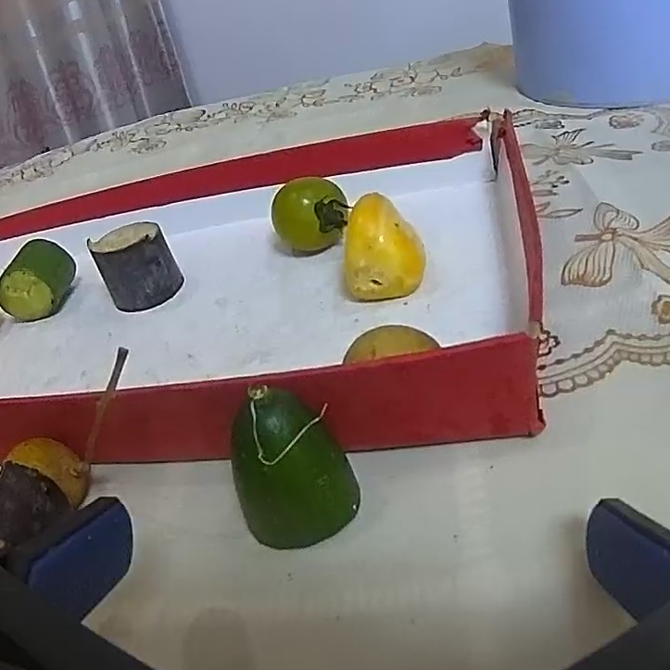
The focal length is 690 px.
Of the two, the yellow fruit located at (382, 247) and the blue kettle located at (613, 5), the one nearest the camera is the yellow fruit.
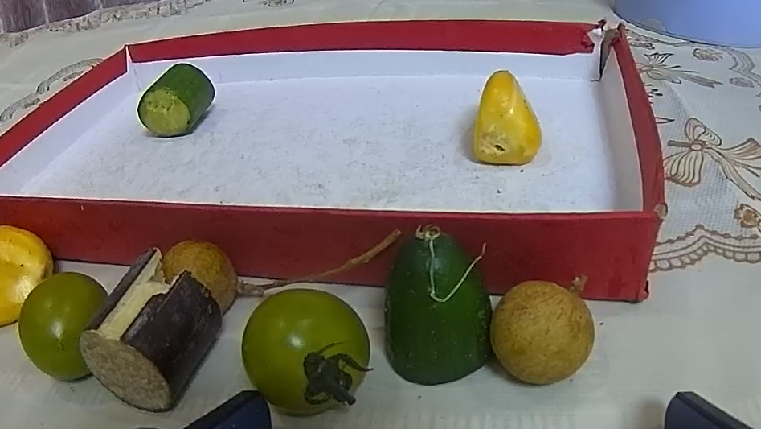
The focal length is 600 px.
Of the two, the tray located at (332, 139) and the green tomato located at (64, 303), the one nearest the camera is the green tomato.
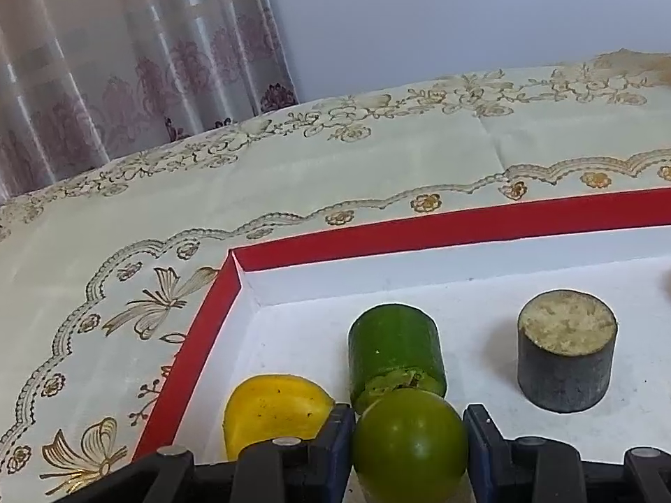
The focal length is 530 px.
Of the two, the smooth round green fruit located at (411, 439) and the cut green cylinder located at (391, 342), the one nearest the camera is the smooth round green fruit.
